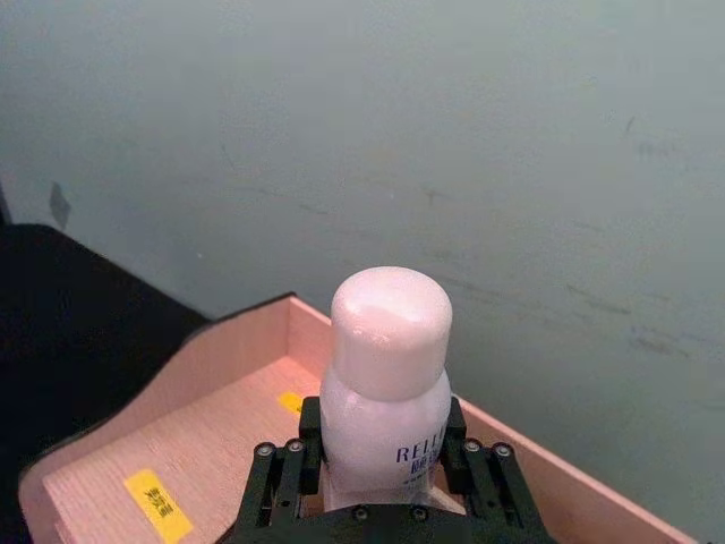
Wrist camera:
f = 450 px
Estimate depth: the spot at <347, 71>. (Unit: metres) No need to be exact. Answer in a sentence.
The spot at <347, 71> appears at a camera distance of 0.33 m.
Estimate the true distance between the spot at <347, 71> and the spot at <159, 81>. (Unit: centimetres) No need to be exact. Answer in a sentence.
In the real scene, the spot at <347, 71> and the spot at <159, 81> are separated by 24 cm, point to point.
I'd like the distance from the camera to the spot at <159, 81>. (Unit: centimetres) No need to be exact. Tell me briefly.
The spot at <159, 81> is at a depth of 46 cm.
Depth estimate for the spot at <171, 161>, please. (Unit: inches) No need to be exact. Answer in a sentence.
The spot at <171, 161> appears at a camera distance of 19 in.
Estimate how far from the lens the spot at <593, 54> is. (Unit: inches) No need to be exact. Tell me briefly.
The spot at <593, 54> is at a depth of 9 in.
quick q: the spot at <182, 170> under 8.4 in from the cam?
No.
